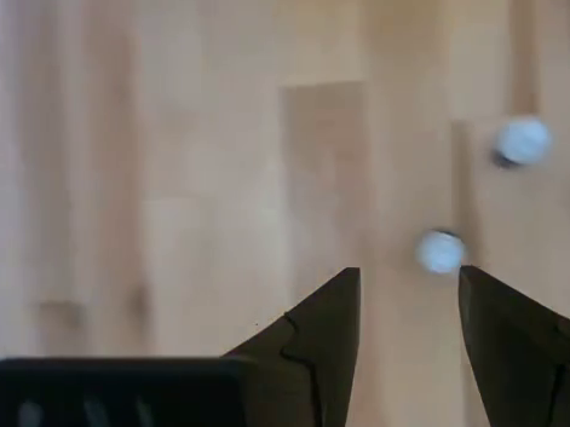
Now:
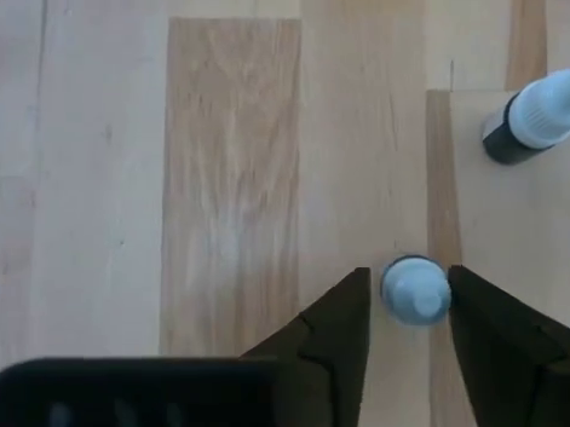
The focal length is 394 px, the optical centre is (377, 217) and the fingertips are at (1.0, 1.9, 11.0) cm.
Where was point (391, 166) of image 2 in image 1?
[430, 176]
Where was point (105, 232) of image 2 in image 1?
[253, 229]
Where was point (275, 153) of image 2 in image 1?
[354, 171]
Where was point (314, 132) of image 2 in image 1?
[378, 157]
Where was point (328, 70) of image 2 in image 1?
[385, 114]
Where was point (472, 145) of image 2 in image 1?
[485, 158]
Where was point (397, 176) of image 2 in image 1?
[434, 182]
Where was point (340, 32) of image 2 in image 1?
[391, 86]
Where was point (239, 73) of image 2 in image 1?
[327, 122]
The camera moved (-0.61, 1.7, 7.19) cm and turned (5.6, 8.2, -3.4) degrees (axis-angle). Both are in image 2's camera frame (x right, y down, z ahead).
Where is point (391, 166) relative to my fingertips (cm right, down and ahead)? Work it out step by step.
Match in image 1: (430, 176)
Lens distortion: small
With the camera's turn undone = (430, 176) rotated by (-5.6, -8.2, 3.4) degrees = (374, 216)
Disparity in y = 216 - 166 = 50 px
Pixels from centre = 216 - 217 = -1 px
Depth = (focal length * move down - pixels from centre * move ahead) / disparity = (394 * 1.7 - (-1) * 7.19) / 50 = (669.8 - (-7.19)) / 50 = 676.99 / 50 = 13.5 cm
Right of the camera = (x - centre x) * depth / focal length = (391 - 377) * 13.5 / 394 = 0.5 cm
Down from the camera = (y - centre y) * depth / focal length = (166 - 217) * 13.5 / 394 = -1.7 cm
From the fingertips = (right, down, depth) - fingertips = (0.5, -1.7, 13.5) - (1.0, 1.9, 11.0) = (-0.5, -3.6, 2.5) cm
If I closed now, would that point be between the fingertips? no
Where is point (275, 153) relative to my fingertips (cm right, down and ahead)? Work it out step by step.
Match in image 1: (354, 171)
Lens distortion: small
With the camera's turn undone = (354, 171) rotated by (-5.6, -8.2, 3.4) degrees = (299, 206)
Disparity in y = 206 - 153 = 53 px
Pixels from centre = 206 - 217 = -11 px
Depth = (focal length * move down - pixels from centre * move ahead) / disparity = (394 * 1.7 - (-11) * 7.19) / 53 = (669.8 - (-79.09)) / 53 = 748.89 / 53 = 14.1 cm
Right of the camera = (x - centre x) * depth / focal length = (275 - 377) * 14.1 / 394 = -3.7 cm
Down from the camera = (y - centre y) * depth / focal length = (153 - 217) * 14.1 / 394 = -2.3 cm
From the fingertips = (right, down, depth) - fingertips = (-3.7, -2.3, 14.1) - (1.0, 1.9, 11.0) = (-4.7, -4.2, 3.1) cm
If I closed now, would that point be between the fingertips? no
